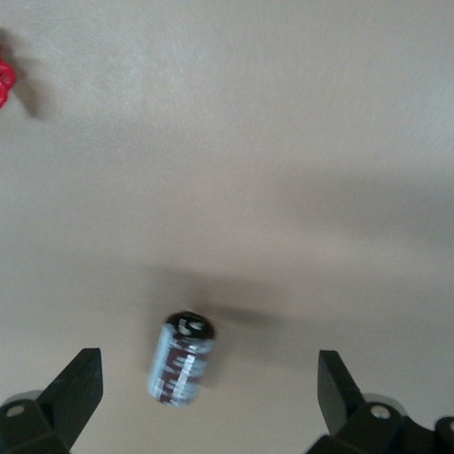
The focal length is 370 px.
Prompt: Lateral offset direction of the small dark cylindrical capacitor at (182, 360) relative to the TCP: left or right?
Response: left

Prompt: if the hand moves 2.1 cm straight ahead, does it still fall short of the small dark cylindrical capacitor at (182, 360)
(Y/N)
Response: Y.

